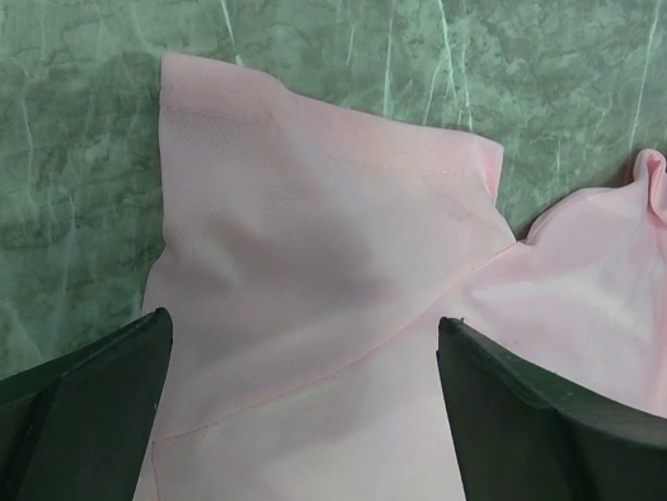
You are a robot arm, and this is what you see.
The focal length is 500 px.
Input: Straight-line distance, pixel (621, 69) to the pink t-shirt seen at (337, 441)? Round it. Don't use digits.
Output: Twenty-six centimetres.
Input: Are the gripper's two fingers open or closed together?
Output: Open, spaced apart
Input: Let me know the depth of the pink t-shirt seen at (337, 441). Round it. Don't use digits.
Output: Twenty-one centimetres.
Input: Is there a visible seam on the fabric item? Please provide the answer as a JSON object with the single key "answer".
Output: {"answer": "yes"}
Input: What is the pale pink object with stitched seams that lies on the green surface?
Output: A garment, apparently a shirt
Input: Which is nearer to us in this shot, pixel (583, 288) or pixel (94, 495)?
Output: Pixel (94, 495).
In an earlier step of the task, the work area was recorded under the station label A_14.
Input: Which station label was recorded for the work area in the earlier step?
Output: The station label recorded for the work area was A_14.
